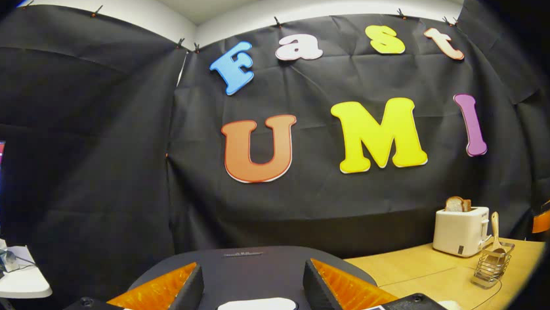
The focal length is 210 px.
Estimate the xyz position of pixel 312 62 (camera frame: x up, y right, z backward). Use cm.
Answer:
(49.3, 18.2, -87.4)

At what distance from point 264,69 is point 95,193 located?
0.972 metres

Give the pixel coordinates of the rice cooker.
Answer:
(251, 306)

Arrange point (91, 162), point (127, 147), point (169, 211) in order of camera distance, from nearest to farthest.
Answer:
point (91, 162), point (127, 147), point (169, 211)

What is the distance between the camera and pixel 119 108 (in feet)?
2.338

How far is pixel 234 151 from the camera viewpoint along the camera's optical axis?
863mm

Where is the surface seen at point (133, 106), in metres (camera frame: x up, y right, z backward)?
(0.275, -0.638, -0.779)

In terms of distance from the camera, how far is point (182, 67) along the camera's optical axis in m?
1.083

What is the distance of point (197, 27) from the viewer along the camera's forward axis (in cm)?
152.7

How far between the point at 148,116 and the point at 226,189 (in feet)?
1.797

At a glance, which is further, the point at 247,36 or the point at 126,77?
the point at 247,36

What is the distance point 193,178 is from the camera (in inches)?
33.13

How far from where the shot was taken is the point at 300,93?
34.10 inches

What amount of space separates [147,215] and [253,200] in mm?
464

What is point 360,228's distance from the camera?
2.159ft

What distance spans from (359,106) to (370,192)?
0.375m

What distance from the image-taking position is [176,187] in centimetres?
85.7

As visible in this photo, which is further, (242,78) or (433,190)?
(242,78)
